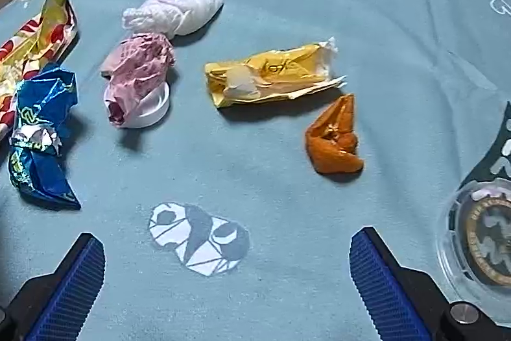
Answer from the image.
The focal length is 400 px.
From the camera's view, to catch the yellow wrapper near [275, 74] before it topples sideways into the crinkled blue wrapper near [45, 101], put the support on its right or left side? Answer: left
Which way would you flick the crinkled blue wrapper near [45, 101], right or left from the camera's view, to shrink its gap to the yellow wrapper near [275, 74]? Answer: right
